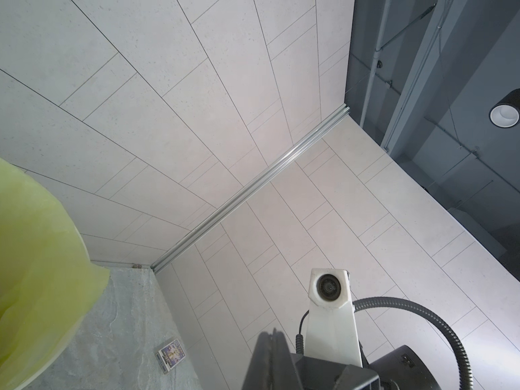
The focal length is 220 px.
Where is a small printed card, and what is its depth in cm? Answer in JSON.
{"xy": [169, 355], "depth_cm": 65.0}
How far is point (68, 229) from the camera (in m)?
0.265
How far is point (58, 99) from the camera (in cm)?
35.0
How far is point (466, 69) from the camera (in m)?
1.552
